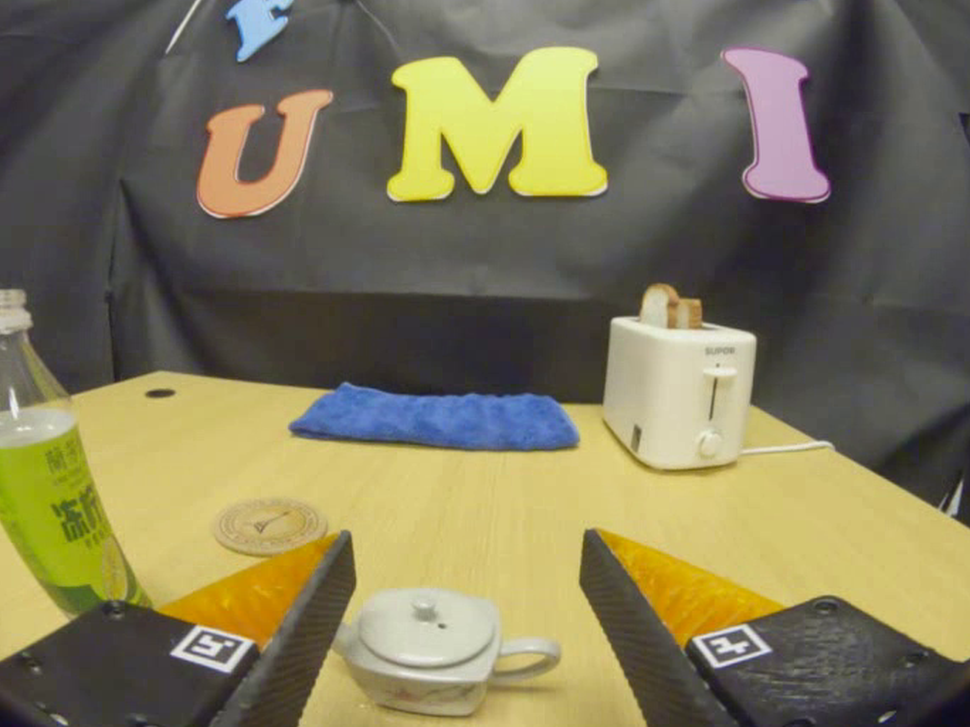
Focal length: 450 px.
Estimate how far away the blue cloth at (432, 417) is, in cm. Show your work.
Actual span ≈ 35.5 cm
Edges: (306, 411), (574, 425)
Apparent span = √((574 - 306)² + (425 - 411)²) = 268 px
Depth = focal length × actual span / apparent span = 450 × 35.5 / 268 = 59.6 cm
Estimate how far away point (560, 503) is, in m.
0.379
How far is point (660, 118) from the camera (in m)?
0.586
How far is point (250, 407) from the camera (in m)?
0.628
